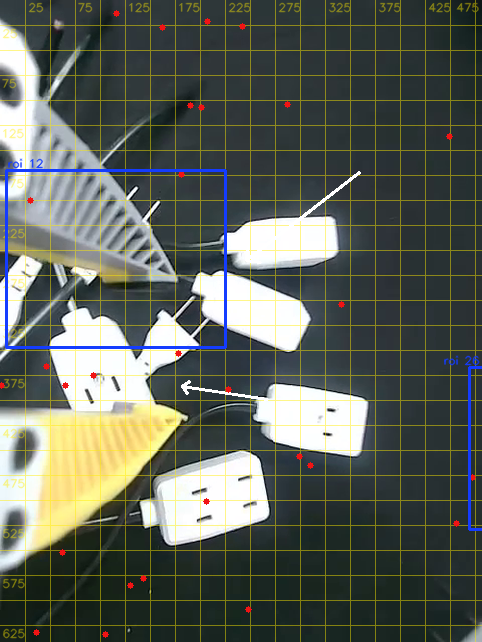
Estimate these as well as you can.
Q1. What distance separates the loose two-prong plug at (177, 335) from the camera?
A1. Roughly 0.209 m.

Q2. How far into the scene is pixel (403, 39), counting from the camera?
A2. Roughly 0.272 m.

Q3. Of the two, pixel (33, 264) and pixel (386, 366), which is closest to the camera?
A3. Pixel (33, 264).

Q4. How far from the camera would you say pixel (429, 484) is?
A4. Roughly 0.244 m.

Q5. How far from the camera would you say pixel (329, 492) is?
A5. Roughly 0.229 m.

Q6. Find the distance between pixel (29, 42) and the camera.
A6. Roughly 0.216 m.

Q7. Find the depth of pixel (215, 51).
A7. Roughly 0.239 m.

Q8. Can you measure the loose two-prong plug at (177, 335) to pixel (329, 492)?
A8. Roughly 0.110 m.

